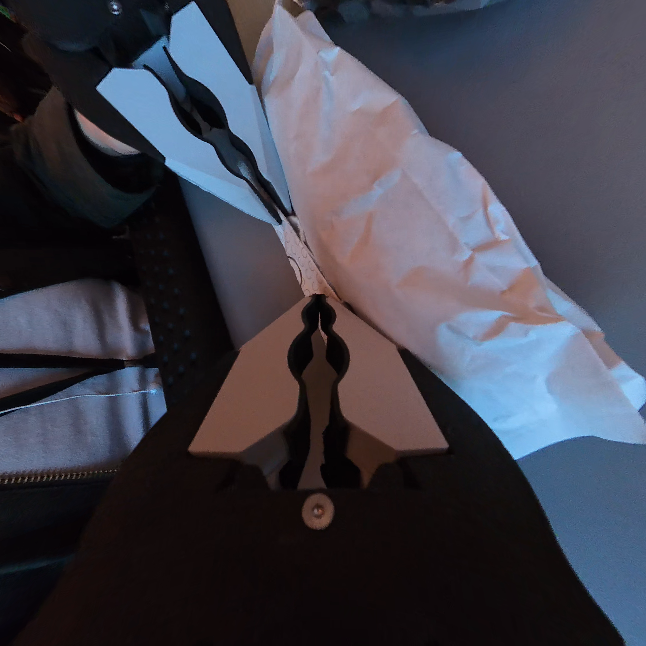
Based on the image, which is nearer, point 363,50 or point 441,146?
point 441,146

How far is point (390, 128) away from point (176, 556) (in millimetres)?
128

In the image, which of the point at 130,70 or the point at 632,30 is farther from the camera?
the point at 130,70

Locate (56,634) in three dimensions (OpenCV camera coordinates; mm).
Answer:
(-39, 46, 40)

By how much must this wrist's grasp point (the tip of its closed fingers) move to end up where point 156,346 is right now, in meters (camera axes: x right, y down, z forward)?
(-0.158, 0.036, 0.107)

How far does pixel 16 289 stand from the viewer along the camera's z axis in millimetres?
250

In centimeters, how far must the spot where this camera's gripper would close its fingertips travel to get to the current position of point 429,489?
11.0

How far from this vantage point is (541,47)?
9.9 centimetres

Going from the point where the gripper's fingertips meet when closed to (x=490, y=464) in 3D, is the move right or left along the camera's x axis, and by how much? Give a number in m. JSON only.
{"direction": "right", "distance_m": 0.040}

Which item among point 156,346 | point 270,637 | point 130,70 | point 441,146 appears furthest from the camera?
point 156,346

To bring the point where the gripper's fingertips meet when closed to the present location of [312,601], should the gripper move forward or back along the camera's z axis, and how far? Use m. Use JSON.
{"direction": "back", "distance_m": 0.113}

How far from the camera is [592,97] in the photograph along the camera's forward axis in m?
0.090

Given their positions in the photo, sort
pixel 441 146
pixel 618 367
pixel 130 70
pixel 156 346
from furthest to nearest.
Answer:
pixel 156 346 → pixel 130 70 → pixel 441 146 → pixel 618 367

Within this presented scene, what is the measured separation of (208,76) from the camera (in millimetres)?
135

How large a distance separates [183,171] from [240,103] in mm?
46

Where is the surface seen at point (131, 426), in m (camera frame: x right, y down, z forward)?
(-0.190, 0.103, 0.269)

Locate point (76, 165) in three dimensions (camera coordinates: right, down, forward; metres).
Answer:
(-0.220, -0.141, 0.243)

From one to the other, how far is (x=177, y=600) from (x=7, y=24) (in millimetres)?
3812

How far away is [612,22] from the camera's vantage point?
0.088 metres

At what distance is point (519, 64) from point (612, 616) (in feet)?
0.631

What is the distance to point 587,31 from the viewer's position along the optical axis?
0.091 meters

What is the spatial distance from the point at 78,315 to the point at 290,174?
283mm

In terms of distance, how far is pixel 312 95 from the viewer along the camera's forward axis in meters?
0.113

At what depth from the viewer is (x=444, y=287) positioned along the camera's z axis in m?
0.086

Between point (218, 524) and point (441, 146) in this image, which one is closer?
point (218, 524)

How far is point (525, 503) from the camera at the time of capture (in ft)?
0.180
